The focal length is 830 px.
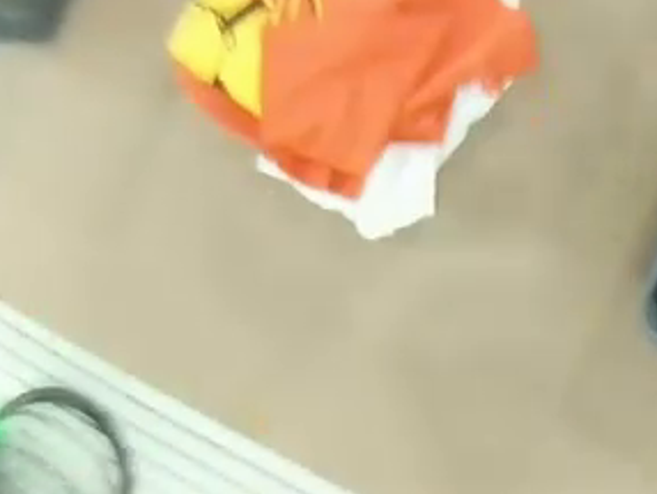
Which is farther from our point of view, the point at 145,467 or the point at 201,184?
the point at 145,467

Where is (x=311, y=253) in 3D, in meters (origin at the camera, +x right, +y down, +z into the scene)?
(-0.015, 0.005, 0.689)

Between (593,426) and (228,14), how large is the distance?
42.8 centimetres

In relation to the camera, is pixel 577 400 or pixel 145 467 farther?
pixel 145 467

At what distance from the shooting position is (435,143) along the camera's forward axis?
1.947 feet

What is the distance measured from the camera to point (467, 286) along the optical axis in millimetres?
653

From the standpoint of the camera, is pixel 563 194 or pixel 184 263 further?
pixel 184 263

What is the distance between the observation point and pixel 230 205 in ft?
2.32

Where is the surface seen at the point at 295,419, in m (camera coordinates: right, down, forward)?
(-0.030, 0.147, 0.710)

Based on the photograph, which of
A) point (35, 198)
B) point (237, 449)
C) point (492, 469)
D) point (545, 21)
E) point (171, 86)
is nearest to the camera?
point (545, 21)

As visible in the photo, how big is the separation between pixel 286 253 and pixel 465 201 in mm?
155

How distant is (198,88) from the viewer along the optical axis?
63.0cm

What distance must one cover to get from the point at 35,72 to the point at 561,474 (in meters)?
0.60

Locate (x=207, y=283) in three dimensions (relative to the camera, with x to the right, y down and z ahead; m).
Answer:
(-0.105, 0.031, 0.720)

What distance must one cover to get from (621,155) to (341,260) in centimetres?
23.9

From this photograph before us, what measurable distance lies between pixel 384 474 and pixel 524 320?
0.18 metres

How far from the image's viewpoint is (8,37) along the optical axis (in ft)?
2.18

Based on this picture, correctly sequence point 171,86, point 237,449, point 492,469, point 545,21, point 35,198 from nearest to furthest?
point 545,21 → point 492,469 → point 171,86 → point 35,198 → point 237,449

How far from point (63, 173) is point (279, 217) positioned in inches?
8.66

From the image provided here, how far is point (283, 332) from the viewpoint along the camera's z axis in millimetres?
704

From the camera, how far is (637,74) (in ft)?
1.96

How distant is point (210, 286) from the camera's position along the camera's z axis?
72.0cm

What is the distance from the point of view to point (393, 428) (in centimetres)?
68.4
